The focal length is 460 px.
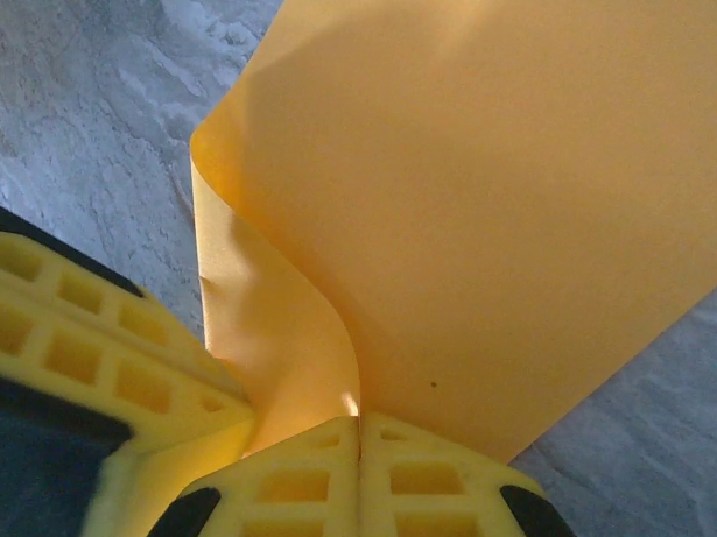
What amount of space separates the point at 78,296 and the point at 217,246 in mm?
31

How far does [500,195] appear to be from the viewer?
8.0cm

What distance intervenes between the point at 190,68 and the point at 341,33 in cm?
4.3

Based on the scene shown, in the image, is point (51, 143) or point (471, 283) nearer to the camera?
point (471, 283)

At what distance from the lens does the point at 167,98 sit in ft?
0.38

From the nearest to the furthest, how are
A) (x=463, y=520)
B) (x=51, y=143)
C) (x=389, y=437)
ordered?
(x=463, y=520) → (x=389, y=437) → (x=51, y=143)

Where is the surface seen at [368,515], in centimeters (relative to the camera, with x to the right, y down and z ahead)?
(0.1, 3.1, 5.7)

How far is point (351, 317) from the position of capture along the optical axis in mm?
94

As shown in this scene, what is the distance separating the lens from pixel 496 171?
80 millimetres

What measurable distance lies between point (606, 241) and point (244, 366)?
0.255 ft

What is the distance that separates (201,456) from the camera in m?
0.08

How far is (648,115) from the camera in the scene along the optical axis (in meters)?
0.07

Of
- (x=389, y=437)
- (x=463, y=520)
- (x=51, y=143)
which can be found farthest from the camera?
(x=51, y=143)

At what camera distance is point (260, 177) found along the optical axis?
0.10 m

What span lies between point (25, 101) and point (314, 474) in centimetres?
15.4

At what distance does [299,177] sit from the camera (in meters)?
0.10

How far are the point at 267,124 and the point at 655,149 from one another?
75 mm

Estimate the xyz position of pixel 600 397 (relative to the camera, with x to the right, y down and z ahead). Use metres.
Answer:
(0.040, 0.021, 0.075)

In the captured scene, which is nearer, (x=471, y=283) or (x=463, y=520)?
(x=463, y=520)

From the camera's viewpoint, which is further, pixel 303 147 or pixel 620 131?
pixel 303 147

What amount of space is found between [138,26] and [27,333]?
0.09 m

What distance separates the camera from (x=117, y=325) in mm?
82

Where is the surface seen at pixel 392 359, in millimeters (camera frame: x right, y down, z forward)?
(7, 18, 91)
